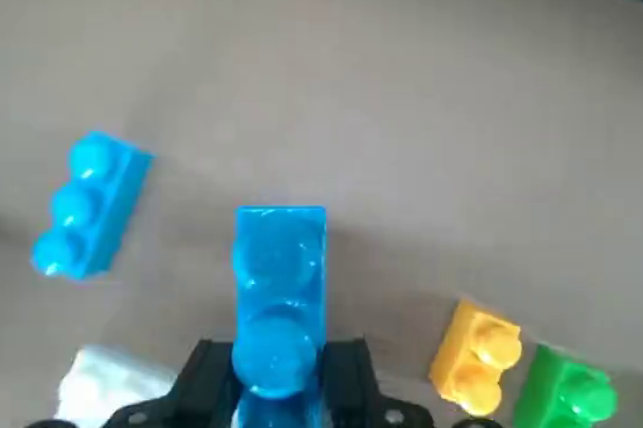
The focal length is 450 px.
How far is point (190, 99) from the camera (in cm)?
32.8
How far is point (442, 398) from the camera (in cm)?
32.8
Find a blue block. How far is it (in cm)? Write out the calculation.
Pixel: (92, 208)
Opposite edges: (66, 275), (117, 139)
Apparent size = √((117 - 66)² + (275 - 139)²) = 145 px
True size ≈ 9.4 cm
Depth = focal length × true size / apparent size = 450 × 9.4 / 145 = 29.2 cm
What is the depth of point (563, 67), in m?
0.32
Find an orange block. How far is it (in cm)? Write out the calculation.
Pixel: (482, 345)
Opposite edges: (456, 402), (495, 317)
Apparent size = √((495 - 456)² + (402 - 317)²) = 94 px
True size ≈ 6.0 cm
Depth = focal length × true size / apparent size = 450 × 6.0 / 94 = 28.7 cm
